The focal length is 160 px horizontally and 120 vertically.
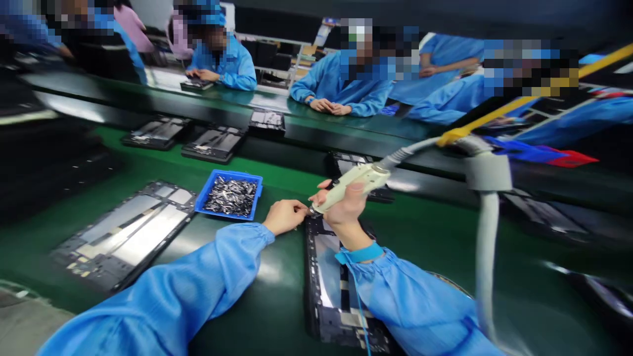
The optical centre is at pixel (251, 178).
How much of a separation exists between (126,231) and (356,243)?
1.328 feet

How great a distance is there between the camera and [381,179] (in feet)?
0.628

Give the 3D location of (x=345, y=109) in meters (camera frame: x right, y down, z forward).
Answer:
(0.538, -0.526, 0.895)

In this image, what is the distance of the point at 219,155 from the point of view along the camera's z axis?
0.524 meters

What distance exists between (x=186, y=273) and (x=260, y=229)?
0.426 ft

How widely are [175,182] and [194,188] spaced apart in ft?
0.190

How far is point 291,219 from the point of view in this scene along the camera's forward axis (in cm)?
30.3

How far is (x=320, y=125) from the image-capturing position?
987 mm

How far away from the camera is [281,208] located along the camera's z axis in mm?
316

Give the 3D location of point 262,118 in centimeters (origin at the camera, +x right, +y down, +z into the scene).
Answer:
(5.1, -37.3, 72.8)

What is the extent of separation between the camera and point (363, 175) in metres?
0.201

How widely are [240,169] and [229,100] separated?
95.3 centimetres

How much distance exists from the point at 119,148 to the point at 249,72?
40.31 inches

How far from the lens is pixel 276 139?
26.59 inches

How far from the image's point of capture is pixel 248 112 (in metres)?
0.774

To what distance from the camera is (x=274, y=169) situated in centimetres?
52.7

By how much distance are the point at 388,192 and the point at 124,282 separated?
2.152 ft

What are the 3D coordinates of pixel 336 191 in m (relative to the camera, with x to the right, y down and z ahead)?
(0.134, 0.029, 0.249)
